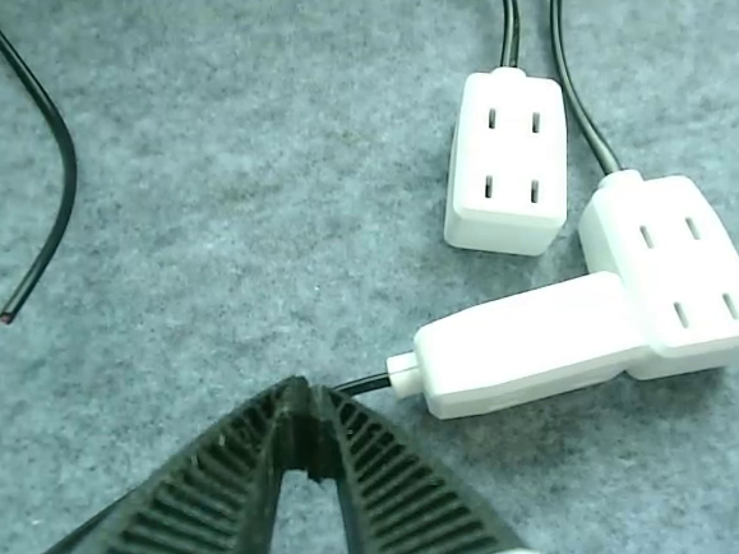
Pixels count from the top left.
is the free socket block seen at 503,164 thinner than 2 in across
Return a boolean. true
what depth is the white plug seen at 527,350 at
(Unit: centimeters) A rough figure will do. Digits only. 13
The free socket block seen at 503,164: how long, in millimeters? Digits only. 54
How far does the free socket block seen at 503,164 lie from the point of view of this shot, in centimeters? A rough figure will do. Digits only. 15
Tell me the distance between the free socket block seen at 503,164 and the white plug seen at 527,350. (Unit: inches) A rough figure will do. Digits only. 2
